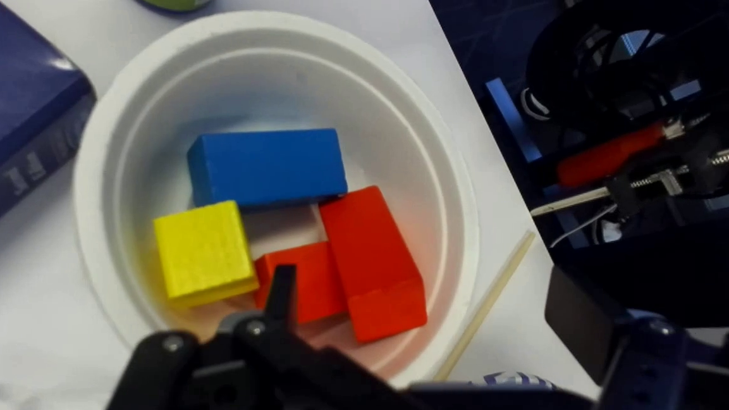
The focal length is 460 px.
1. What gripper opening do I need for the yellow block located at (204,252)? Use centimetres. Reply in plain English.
The yellow block located at (204,252) is approximately 3.1 centimetres in width.
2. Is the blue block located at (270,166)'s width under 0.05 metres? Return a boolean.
true
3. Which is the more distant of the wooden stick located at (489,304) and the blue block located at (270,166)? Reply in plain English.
In this photo, of the wooden stick located at (489,304) and the blue block located at (270,166), the more distant one is the wooden stick.
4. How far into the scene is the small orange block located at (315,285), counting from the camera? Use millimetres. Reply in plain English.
The estimated depth of the small orange block located at (315,285) from the camera is 184 millimetres.
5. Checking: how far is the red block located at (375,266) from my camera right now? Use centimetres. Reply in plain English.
From the lens, the red block located at (375,266) is about 18.2 centimetres away.
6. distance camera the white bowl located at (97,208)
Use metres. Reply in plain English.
The camera sees the white bowl located at (97,208) at a depth of 0.143 metres.
